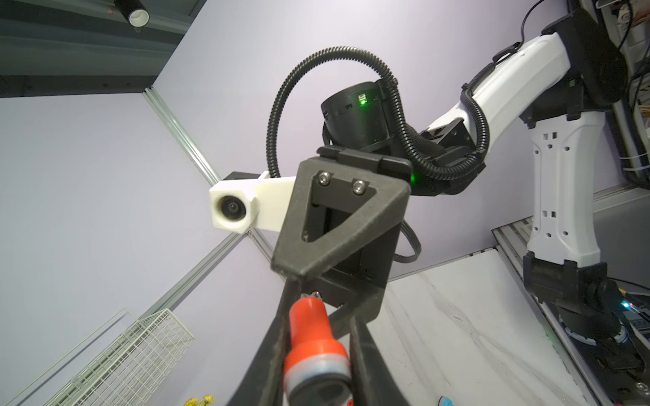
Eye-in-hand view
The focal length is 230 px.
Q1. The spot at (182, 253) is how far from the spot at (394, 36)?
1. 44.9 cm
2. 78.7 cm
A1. 2

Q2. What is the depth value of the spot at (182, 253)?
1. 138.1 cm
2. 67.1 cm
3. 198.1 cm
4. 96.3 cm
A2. 2

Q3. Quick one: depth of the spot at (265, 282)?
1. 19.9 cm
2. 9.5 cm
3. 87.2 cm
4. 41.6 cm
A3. 3

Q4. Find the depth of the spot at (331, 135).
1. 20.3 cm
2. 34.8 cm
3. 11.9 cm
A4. 1

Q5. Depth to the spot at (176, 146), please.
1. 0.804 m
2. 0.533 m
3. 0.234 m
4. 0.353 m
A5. 1

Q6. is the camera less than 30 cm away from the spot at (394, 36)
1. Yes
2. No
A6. 2

